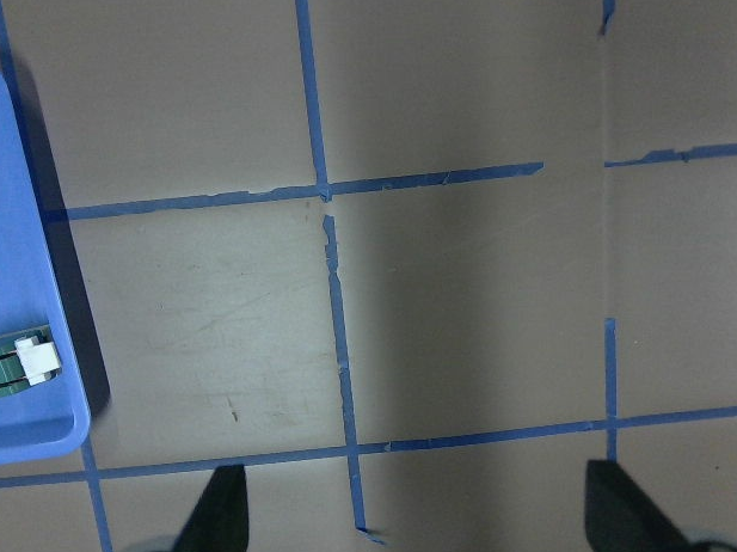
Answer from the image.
The 3D distance between the spot at pixel (713, 100) and the spot at pixel (560, 26) comes to 14.5 cm.
The camera is separated from the spot at pixel (713, 100) by 45.8 cm.
The spot at pixel (57, 48) has a depth from the camera of 43.9 cm.
The z-distance from the camera to the spot at pixel (220, 233) is 47.1 cm.
Measured from the camera, the spot at pixel (183, 288) is 48.0 cm away.
Relative to the camera, the spot at pixel (84, 374) sits at a depth of 49.4 cm.
By my estimate, the spot at pixel (560, 26) is 44.4 cm from the camera.
In this image, the depth of the spot at pixel (141, 240) is roughly 47.1 cm.
